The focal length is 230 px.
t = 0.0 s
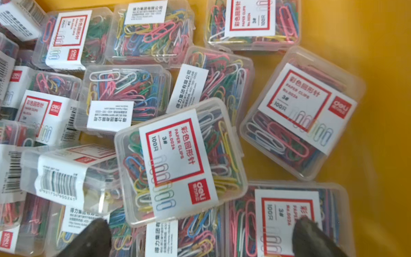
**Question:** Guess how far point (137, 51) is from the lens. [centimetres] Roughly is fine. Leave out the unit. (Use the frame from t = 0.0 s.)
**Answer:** 18

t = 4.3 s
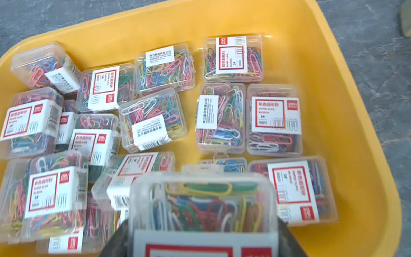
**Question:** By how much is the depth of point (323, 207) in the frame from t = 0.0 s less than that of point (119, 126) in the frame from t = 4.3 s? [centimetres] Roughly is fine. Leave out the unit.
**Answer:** 12

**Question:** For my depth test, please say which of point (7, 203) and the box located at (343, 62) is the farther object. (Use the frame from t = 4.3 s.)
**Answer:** point (7, 203)

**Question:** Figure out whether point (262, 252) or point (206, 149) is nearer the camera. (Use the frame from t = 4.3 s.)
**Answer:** point (262, 252)

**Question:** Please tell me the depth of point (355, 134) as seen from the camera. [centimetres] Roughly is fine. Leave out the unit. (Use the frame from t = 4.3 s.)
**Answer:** 19

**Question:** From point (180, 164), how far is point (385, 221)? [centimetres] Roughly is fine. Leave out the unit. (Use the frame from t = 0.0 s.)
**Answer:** 12

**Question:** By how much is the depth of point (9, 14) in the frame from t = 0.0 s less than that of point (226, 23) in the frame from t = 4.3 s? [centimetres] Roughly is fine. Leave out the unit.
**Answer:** 8

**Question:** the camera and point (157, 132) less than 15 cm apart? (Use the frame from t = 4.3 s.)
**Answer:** No.

